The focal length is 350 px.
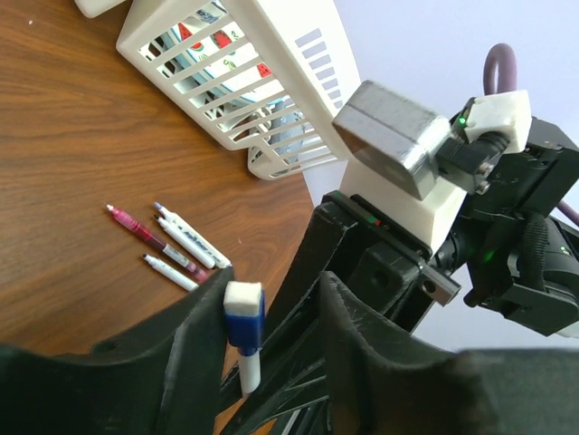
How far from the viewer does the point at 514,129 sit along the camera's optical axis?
4.88 inches

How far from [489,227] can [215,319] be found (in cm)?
19.2

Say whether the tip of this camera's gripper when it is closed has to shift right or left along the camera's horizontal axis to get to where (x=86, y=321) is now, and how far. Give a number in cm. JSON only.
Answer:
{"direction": "left", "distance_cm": 13.9}

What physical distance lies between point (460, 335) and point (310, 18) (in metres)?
0.638

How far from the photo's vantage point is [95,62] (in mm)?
315

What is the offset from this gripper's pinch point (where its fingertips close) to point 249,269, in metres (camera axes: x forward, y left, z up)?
(0.291, 0.049, -0.037)

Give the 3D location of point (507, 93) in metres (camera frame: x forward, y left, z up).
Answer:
(0.130, -0.079, 0.047)

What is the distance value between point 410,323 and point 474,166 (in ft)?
0.310

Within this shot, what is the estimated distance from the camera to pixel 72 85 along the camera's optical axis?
288mm

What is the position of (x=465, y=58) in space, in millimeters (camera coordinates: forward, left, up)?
(599, -292, 278)

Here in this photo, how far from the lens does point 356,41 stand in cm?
66.7

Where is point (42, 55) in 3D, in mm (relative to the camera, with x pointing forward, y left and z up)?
(272, 197, 128)

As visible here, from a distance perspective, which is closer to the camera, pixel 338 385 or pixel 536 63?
pixel 338 385

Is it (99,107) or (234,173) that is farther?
(234,173)

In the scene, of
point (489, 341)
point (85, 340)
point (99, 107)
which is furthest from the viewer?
point (489, 341)

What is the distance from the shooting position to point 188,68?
33.7cm

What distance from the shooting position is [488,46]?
583mm

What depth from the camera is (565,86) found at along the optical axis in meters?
0.547

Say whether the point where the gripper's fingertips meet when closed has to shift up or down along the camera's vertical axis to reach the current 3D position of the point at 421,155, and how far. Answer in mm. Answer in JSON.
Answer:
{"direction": "up", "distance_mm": 47}

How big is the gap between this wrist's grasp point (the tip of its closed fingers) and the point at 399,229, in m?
0.063

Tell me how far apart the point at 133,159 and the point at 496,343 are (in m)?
0.683

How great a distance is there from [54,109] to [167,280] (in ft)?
0.542

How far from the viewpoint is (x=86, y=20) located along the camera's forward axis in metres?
0.319

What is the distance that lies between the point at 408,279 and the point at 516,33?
0.614 metres

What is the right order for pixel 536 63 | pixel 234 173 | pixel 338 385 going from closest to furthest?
pixel 338 385, pixel 234 173, pixel 536 63

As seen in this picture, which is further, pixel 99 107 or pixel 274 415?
pixel 99 107

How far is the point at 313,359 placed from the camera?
0.168 m
